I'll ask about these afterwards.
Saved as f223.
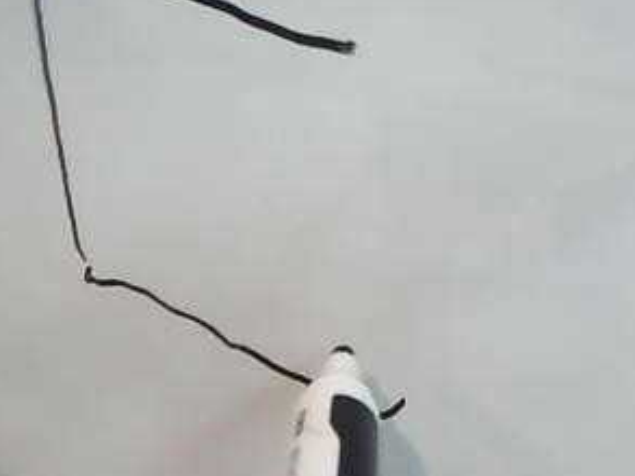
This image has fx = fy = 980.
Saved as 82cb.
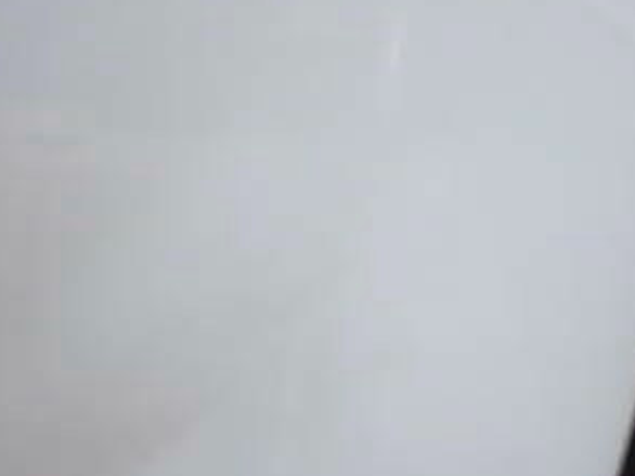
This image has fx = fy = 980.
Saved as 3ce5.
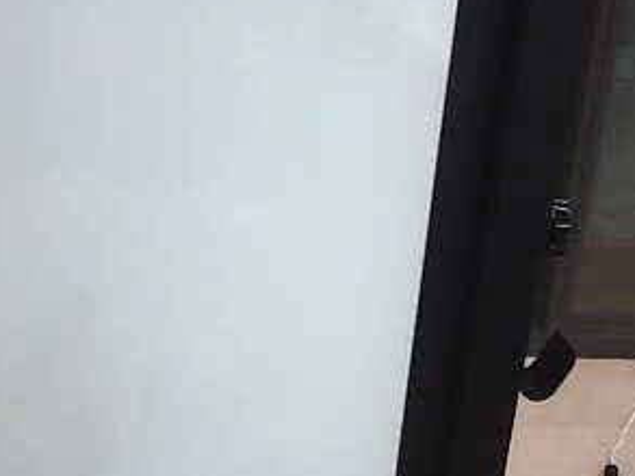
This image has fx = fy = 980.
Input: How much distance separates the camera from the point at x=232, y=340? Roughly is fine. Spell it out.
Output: Thirty-two centimetres.
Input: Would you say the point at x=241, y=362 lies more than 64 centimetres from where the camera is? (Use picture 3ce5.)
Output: No.
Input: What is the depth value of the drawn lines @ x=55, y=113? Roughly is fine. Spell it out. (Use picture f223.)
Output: Twenty-three centimetres.
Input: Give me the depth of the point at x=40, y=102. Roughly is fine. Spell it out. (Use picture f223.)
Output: Twenty-four centimetres.
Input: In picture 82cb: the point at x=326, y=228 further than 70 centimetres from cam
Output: No.
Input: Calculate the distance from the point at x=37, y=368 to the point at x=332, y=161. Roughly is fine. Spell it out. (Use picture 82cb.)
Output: Thirteen centimetres.
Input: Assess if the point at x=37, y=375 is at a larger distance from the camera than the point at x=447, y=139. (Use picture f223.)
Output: Yes.
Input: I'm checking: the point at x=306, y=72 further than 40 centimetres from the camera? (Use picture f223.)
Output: No.
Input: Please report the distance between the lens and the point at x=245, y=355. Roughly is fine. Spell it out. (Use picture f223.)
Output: Twenty-three centimetres.
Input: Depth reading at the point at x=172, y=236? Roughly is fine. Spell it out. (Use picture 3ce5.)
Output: Thirty-one centimetres.
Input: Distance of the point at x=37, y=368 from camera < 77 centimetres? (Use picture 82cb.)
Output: Yes.
